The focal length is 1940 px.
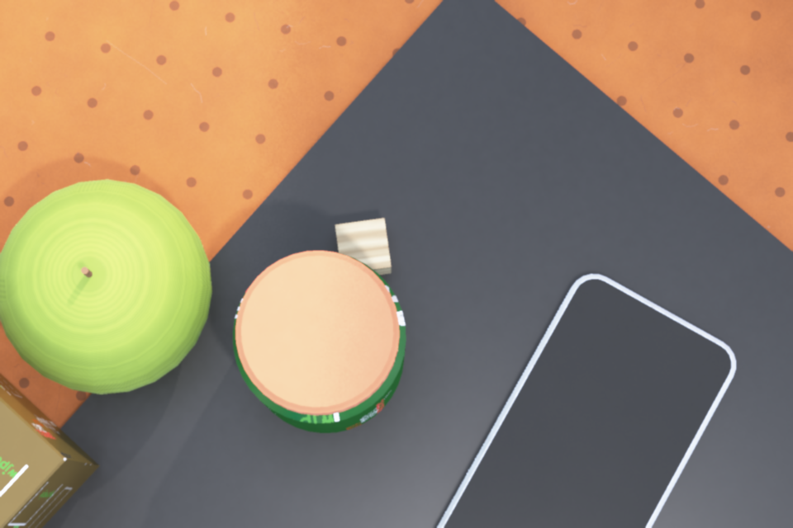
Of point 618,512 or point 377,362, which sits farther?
point 618,512

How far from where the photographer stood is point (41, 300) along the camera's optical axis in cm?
68.3

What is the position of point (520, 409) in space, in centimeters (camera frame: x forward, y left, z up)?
(74.0, -4.7, -5.6)

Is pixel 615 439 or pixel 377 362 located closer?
pixel 377 362

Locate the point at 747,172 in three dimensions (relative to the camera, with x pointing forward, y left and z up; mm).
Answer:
(764, -139, 36)

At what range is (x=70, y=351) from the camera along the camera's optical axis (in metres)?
0.686

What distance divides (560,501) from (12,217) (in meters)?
0.240

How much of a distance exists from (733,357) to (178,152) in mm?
231

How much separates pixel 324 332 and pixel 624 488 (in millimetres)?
153

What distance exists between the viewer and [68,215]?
27.15 inches

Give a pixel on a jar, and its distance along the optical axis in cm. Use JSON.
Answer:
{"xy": [320, 341], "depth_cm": 65.2}

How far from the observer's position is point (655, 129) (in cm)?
76.6

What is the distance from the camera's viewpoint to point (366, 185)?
76.0 centimetres

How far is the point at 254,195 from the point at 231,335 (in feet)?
0.184

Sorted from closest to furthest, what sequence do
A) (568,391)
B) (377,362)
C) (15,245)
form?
(377,362), (15,245), (568,391)

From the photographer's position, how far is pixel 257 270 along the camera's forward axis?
0.755 m

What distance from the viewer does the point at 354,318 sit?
0.653 meters

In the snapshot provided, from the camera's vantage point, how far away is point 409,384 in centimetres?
74.9
